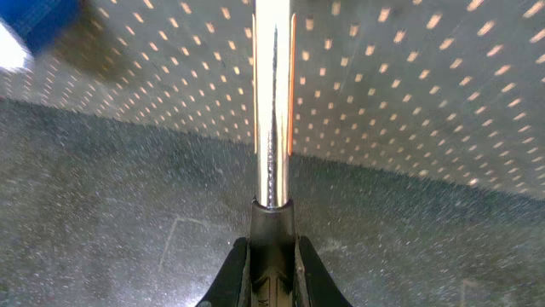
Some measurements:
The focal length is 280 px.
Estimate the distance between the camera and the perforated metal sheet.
Approximately 18.9 cm
